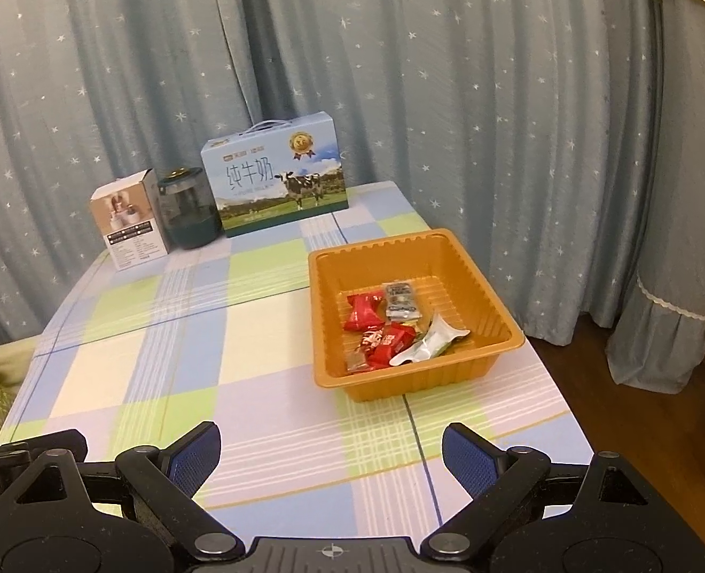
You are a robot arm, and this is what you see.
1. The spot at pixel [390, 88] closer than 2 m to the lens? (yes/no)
yes
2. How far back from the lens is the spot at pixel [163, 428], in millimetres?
422 mm
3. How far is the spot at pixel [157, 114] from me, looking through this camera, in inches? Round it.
35 in
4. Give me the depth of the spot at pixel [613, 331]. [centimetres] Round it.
144 cm
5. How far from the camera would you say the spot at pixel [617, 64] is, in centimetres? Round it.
92 cm
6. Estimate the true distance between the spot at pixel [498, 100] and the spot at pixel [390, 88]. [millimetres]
345 mm
